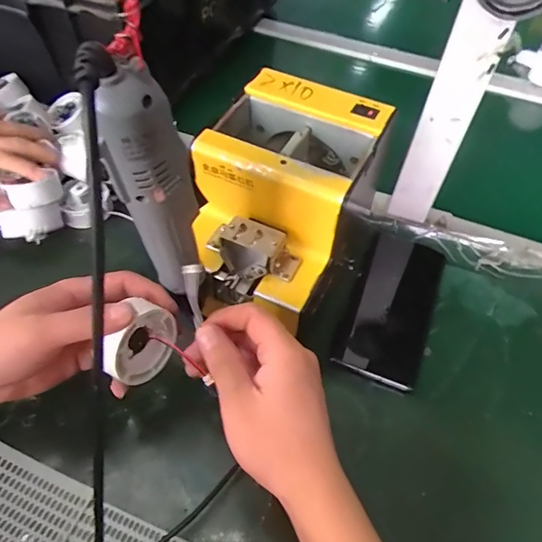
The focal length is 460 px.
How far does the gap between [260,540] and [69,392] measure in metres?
0.186

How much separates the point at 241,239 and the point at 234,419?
0.135m

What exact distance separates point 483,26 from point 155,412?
1.254 feet

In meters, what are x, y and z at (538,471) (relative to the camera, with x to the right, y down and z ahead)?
(0.203, 0.153, 0.352)

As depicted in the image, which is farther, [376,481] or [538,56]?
[538,56]

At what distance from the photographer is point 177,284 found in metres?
0.329

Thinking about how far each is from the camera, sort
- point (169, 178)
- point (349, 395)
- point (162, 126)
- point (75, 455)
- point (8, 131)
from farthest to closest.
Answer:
point (8, 131)
point (349, 395)
point (75, 455)
point (169, 178)
point (162, 126)

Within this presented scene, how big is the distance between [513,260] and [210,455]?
34.2 cm

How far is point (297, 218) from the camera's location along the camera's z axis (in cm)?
35.2

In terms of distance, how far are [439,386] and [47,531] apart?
1.030ft

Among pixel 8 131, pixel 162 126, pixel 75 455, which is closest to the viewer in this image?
pixel 162 126

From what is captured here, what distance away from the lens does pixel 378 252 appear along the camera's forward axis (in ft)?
1.752

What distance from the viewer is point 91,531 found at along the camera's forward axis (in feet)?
1.033

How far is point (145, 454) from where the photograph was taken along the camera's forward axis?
0.351 metres

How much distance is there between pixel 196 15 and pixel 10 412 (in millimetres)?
544

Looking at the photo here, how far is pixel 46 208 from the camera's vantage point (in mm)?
464

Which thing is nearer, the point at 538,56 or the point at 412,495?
the point at 412,495

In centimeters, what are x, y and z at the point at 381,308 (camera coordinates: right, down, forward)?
(14.8, 5.0, 61.9)

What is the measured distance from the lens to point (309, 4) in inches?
46.10

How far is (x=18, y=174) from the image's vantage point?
1.488ft

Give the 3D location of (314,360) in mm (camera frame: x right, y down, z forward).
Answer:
(29, 59, 305)

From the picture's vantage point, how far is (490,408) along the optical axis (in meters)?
0.381

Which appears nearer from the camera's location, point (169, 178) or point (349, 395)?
point (169, 178)
